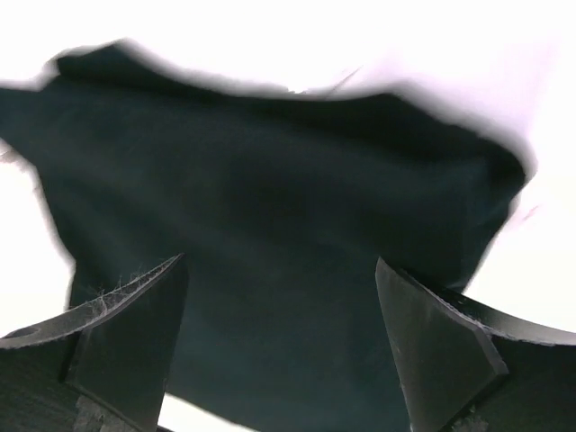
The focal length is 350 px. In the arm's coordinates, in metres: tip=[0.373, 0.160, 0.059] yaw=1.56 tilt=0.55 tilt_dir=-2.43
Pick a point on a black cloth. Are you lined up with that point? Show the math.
Black cloth: at (283, 197)
Where the gripper would land: (302, 237)
Offset right in the image ≈ -0.009 m
Offset up in the image ≈ 0.019 m
Image right, in the arm's axes = (cos(yaw), sin(yaw)) = (cos(1.56), sin(1.56)) = (0.011, 1.000)
Image up, in the arm's axes = (-sin(yaw), cos(yaw)) = (-1.000, 0.011)
Move = offset right * image right + offset up * image up = -0.009 * (0.011, 1.000) + 0.019 * (-1.000, 0.011) = (-0.019, -0.009) m
Target = tip + move = (0.373, 0.160) + (-0.019, -0.009) = (0.354, 0.151) m
Length of the move = sqrt((-0.019)^2 + (-0.009)^2) = 0.021 m
Lined up (within 0.02 m)? 0.021 >= 0.02, so no
